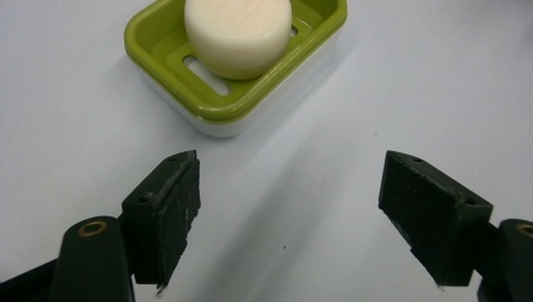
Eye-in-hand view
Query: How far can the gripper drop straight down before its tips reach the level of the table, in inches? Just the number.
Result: 2.4
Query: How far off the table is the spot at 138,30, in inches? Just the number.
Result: 1.4
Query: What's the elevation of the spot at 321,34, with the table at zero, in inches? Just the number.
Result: 1.4
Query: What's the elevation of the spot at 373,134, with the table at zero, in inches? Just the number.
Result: 0.0
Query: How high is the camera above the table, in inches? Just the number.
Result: 6.7
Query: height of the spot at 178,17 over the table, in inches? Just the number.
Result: 1.0
